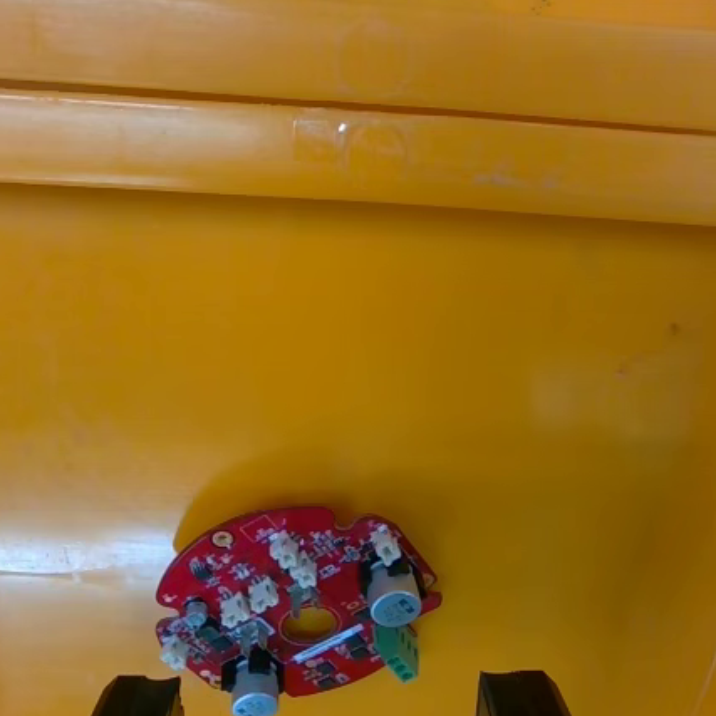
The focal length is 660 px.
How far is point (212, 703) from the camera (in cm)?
25.0
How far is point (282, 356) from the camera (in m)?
0.194
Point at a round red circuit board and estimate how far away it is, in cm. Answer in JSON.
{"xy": [300, 604], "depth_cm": 21.6}
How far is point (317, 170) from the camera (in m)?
0.112
